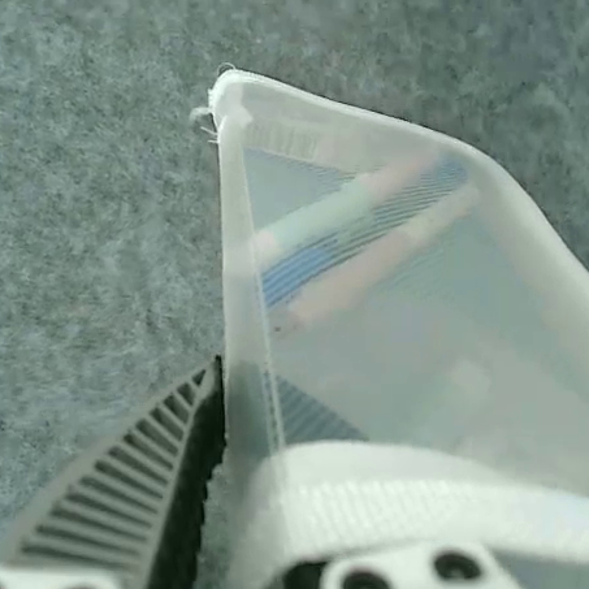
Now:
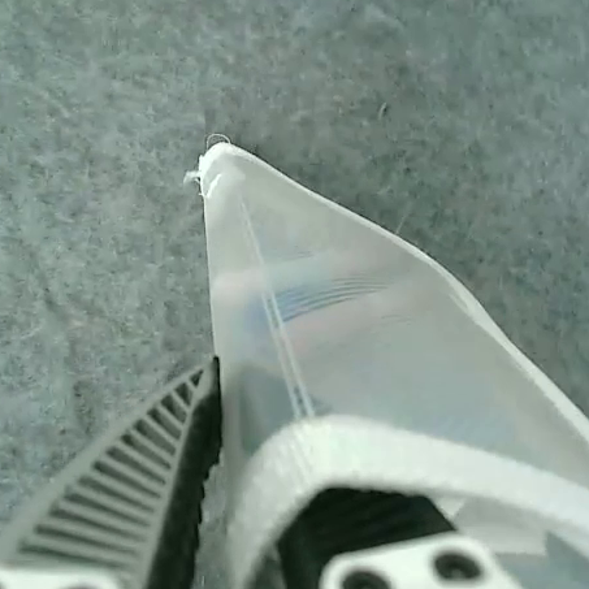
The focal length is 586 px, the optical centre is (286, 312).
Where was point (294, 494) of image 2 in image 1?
moved
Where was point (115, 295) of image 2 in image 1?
[213, 331]
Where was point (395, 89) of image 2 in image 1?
[539, 180]
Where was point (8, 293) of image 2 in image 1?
[111, 307]
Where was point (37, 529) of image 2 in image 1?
on the gripper
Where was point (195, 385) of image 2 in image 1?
on the gripper
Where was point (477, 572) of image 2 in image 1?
on the gripper
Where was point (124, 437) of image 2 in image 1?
on the gripper
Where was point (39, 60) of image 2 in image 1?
[198, 79]
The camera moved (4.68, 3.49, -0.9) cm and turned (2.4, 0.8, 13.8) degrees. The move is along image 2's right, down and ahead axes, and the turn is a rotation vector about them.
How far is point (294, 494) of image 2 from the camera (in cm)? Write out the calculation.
Match in image 1: it moved, so can't triangulate
Depth by eye ~ 9.0 cm
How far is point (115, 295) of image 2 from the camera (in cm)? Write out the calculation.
Match in image 1: (213, 331)
Lens distortion: small
Corrected for the turn = (213, 331) rotated by (-2.4, -0.8, -13.8) degrees = (214, 373)
Parallax in x = 214 - 115 = 99 px
Pixels from centre = 214 - 286 = -72 px
Depth = (focal length * move right - pixels from centre * move ahead) / parallax = (586 * 4.68 - (-72) * (-0.9)) / 99 = (2742.48 - 64.8) / 99 = 2677.68 / 99 = 27.0 cm
